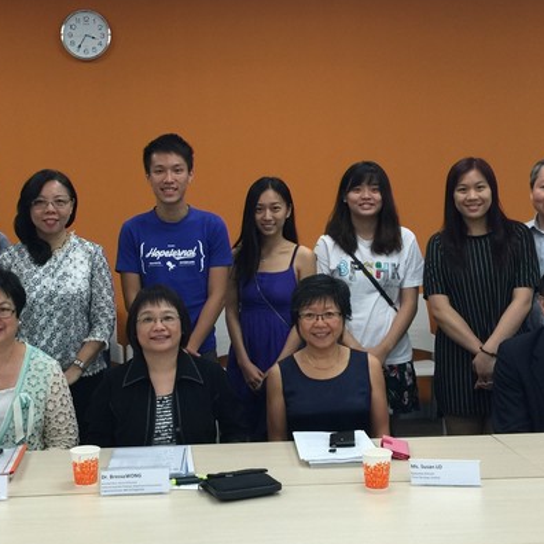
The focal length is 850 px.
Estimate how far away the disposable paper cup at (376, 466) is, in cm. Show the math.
Edge pixels: (377, 447), (377, 490)
Real size ≈ 10.5 cm
Apparent size = 490 − 447 = 43 px
Depth = focal length × real size ÷ apparent size = 850 × 10.5 ÷ 43 = 207.6 cm
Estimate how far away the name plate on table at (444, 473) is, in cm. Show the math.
Edge pixels: (409, 472), (481, 473)
Real size ≈ 18.3 cm
Apparent size = √((481 − 409)² + (473 − 472)²) = 72 px
Depth = focal length × real size ÷ apparent size = 850 × 18.3 ÷ 72 = 216.0 cm
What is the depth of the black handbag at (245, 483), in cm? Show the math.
Edge pixels: (202, 491), (278, 480)
Real size ≈ 19.1 cm
Apparent size = √((278 − 202)² + (491 − 480)²) = 77 px
Depth = focal length × real size ÷ apparent size = 850 × 19.1 ÷ 77 = 210.8 cm
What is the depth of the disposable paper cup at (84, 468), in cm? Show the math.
Edge pixels: (84, 445), (84, 486)
Real size ≈ 10.8 cm
Apparent size = 486 − 445 = 41 px
Depth = focal length × real size ÷ apparent size = 850 × 10.8 ÷ 41 = 223.9 cm
